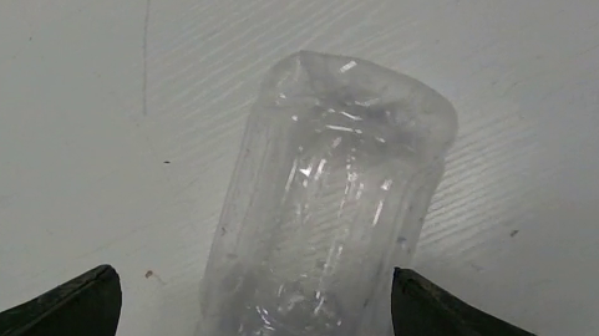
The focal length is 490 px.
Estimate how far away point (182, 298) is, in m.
0.212
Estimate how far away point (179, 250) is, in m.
0.214
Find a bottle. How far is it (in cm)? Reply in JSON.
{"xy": [348, 141], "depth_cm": 20.1}
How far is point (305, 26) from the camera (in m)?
0.208
